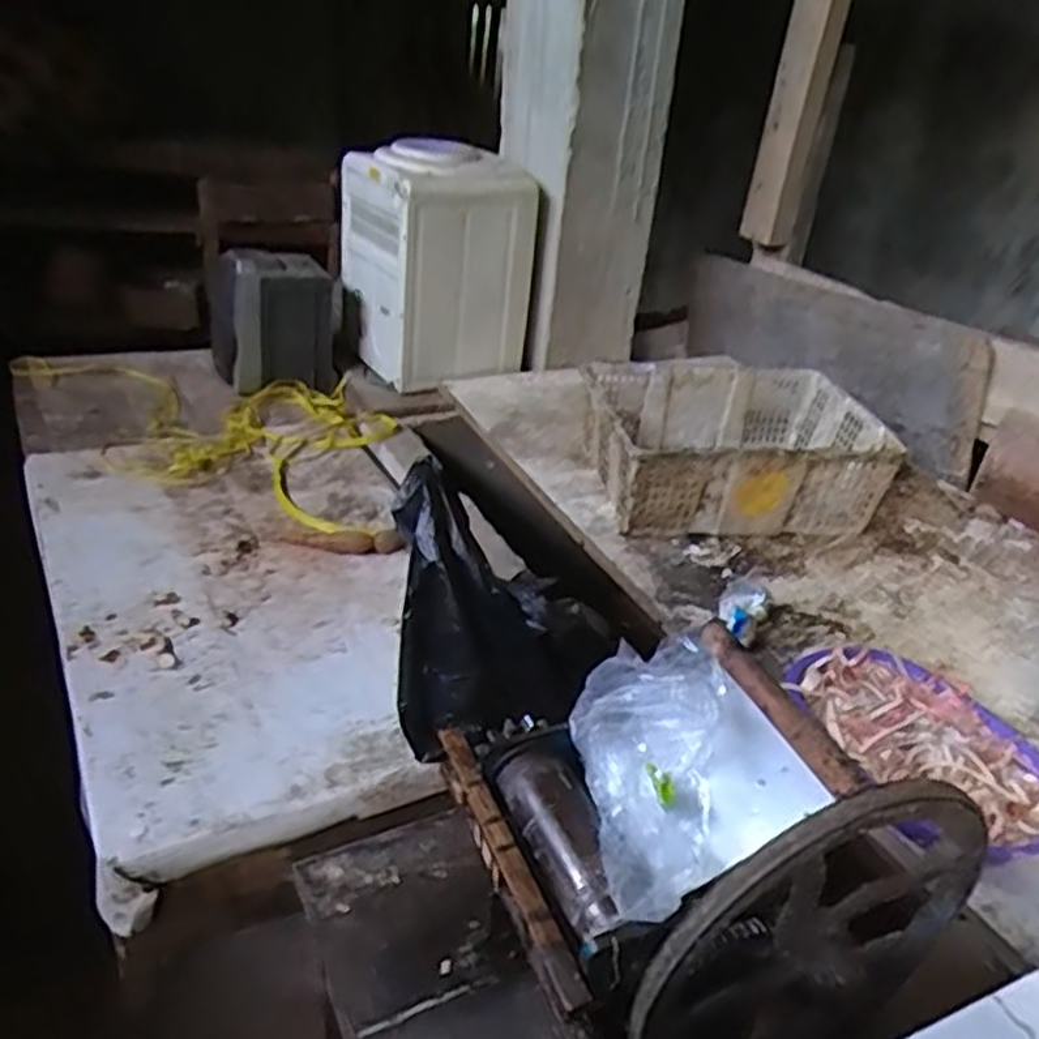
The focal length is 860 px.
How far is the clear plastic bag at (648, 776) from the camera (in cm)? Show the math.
Edges: (668, 640), (659, 921)
Real span ≈ 19.3 cm
Span in the image = √((668 − 659)² + (921 − 640)²) = 281 px
Depth = focal length × real span ÷ span in the image = 860 × 19.3 ÷ 281 = 59.1 cm
